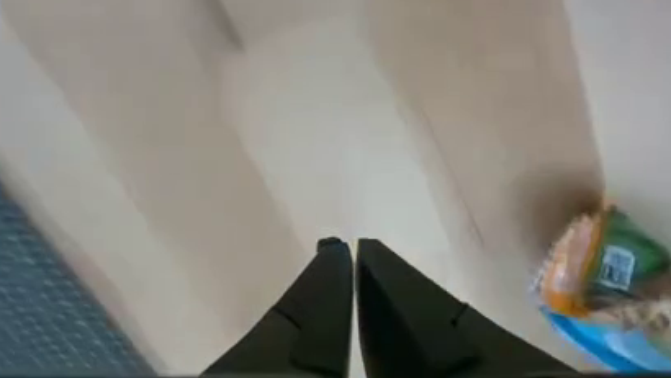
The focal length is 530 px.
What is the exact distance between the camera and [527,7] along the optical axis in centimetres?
12.2

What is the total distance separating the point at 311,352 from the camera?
0.207 ft

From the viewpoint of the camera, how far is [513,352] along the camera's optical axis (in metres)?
0.065

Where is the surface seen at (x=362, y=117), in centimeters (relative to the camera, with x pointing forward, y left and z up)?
(14.1, -0.7, 1.9)

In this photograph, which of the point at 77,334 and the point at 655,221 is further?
the point at 77,334

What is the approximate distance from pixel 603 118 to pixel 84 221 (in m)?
0.157

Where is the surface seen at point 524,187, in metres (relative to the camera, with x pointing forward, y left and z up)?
(0.146, -0.051, 0.001)

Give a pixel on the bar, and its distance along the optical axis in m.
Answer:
(619, 293), 0.135 m

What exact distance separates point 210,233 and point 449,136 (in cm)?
8.0

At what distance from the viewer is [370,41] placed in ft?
0.429

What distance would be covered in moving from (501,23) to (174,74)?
84mm

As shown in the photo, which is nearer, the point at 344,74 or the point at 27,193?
the point at 344,74

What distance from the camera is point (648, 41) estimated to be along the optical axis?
12.3cm

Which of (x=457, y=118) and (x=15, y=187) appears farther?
(x=15, y=187)

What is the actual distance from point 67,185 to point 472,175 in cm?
12.4

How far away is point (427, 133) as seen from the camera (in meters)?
0.142

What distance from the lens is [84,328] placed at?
0.657ft

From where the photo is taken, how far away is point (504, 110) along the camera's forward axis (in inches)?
5.33
